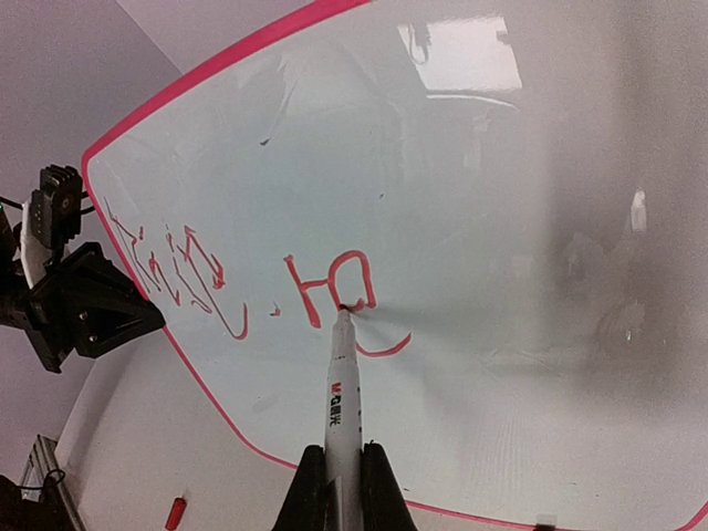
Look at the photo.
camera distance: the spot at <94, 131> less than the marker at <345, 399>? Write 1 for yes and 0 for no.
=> 0
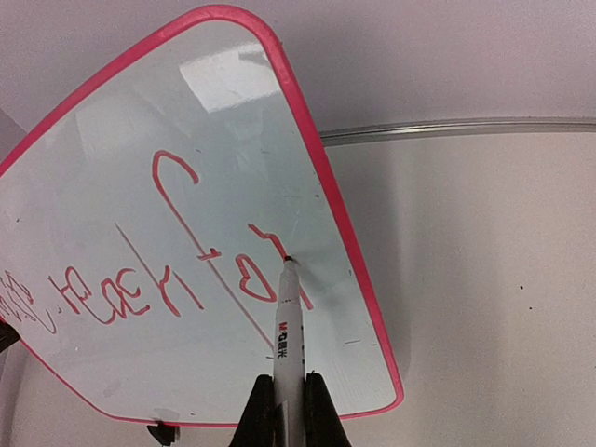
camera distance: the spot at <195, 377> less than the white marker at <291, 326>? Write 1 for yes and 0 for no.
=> 0
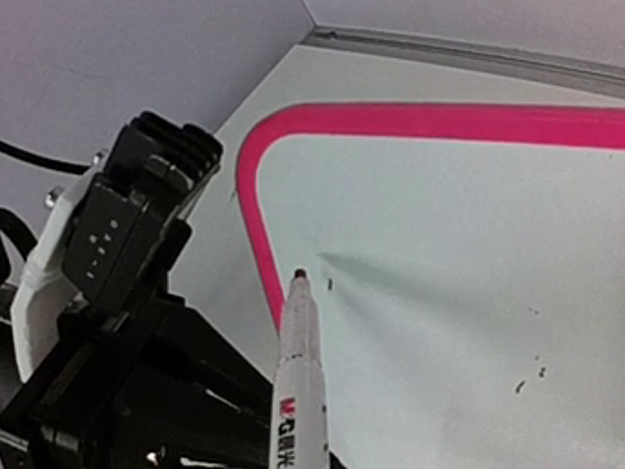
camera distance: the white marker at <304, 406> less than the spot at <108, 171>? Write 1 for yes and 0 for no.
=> 1
